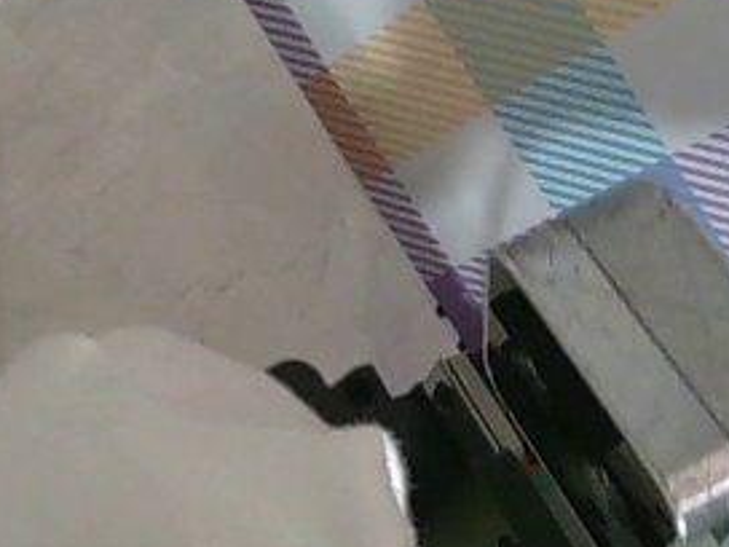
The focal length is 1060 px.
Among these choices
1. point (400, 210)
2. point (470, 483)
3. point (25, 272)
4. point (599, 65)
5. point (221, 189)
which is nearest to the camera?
point (470, 483)

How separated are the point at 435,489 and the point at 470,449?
0.012 m

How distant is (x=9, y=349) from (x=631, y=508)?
336 millimetres

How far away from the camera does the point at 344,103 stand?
776 millimetres

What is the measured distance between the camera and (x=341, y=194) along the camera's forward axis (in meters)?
0.685

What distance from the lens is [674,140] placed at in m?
0.702

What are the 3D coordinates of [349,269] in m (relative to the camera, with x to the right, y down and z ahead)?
(-0.010, -0.002, 0.656)

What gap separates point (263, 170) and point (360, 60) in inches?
6.75

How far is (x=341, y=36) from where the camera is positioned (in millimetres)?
758

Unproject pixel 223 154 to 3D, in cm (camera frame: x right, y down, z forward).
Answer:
(-8.1, -6.8, 60.2)

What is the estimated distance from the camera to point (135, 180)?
0.531 meters

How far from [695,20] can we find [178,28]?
0.319 metres

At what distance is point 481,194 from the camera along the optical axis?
0.765 metres

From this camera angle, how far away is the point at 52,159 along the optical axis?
0.490m

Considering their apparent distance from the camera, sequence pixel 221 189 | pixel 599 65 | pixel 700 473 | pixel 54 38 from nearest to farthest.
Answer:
pixel 700 473
pixel 54 38
pixel 221 189
pixel 599 65

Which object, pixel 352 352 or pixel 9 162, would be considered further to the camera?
pixel 352 352

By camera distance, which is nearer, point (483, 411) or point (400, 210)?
point (483, 411)

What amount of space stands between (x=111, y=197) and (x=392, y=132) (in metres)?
0.304

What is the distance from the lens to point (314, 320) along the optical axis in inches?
23.77

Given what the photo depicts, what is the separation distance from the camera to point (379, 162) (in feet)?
2.573

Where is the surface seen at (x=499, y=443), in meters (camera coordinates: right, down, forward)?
(0.023, 0.029, 0.180)
